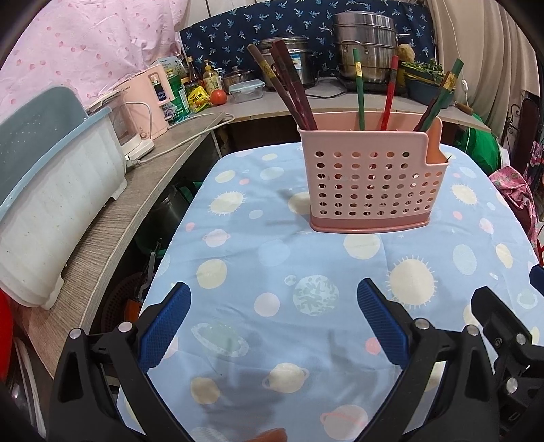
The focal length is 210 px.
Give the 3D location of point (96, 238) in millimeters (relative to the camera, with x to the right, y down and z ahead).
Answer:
(-311, 31, 270)

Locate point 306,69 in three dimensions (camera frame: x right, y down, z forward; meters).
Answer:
(0.151, -0.664, 0.733)

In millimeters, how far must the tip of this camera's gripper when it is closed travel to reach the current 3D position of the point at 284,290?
114

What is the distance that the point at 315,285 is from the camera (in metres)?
0.232

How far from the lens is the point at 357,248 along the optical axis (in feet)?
0.826

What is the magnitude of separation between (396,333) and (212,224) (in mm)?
312

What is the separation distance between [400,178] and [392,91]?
0.108m

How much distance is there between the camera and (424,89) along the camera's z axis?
0.510 metres

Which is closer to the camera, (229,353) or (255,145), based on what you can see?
(229,353)

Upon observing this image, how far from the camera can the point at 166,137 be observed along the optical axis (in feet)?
1.833

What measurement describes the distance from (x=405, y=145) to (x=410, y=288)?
0.525 feet

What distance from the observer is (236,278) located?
257 mm

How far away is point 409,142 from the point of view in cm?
16.6

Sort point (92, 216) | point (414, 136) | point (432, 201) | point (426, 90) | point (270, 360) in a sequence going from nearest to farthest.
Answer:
1. point (414, 136)
2. point (270, 360)
3. point (432, 201)
4. point (92, 216)
5. point (426, 90)

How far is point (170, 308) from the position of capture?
3.39 inches

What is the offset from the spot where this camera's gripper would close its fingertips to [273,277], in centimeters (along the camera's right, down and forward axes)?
(0.2, 3.4, 11.8)

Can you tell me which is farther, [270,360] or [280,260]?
[280,260]

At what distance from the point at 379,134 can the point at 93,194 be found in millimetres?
434

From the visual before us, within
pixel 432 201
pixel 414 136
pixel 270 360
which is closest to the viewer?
pixel 414 136

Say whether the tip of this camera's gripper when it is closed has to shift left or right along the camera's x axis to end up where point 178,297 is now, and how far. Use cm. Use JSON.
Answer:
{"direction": "left", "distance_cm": 4.8}

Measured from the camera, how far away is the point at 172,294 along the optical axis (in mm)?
93

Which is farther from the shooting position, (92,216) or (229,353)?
(92,216)

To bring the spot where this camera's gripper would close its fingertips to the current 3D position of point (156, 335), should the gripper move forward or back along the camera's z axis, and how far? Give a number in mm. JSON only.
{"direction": "back", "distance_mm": 61}

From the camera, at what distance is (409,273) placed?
20.9cm

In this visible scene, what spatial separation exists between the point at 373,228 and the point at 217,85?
1.018 meters

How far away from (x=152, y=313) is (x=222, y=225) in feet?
0.847

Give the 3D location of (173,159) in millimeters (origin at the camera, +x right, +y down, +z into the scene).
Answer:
(-215, -133, 406)
